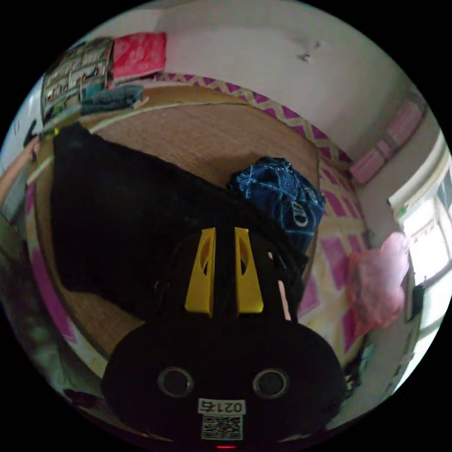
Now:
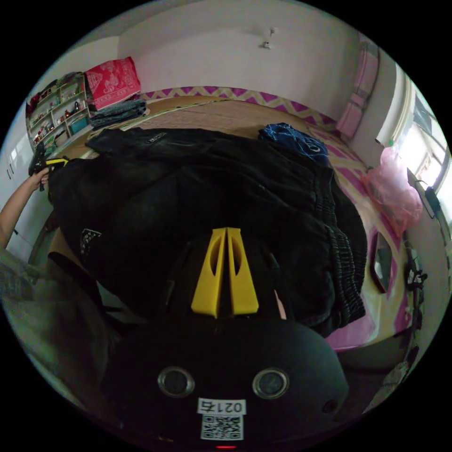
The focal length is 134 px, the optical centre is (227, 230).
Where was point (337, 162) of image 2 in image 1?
[330, 228]
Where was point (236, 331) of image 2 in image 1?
on the gripper
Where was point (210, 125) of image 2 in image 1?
[183, 145]
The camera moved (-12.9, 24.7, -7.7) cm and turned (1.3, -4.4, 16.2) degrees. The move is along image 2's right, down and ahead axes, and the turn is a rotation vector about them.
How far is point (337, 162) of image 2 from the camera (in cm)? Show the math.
In image 1: (330, 228)
Lens distortion: too large to triangulate
Depth by eye ≈ 53.5 cm
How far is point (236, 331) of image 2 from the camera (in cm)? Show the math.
In image 1: it moves with the camera, so can't triangulate
Depth by eye ≈ 4.5 cm
